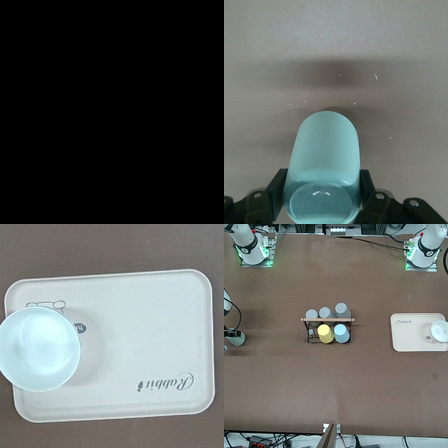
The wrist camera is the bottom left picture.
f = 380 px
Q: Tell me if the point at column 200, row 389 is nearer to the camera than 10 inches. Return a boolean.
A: false
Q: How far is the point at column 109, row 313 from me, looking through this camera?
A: approximately 22.3 inches
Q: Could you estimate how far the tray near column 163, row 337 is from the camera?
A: approximately 22.5 inches
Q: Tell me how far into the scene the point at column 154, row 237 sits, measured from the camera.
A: approximately 21.5 inches
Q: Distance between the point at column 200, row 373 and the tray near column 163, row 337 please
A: approximately 3.1 inches
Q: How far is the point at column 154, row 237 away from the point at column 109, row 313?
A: approximately 5.1 inches
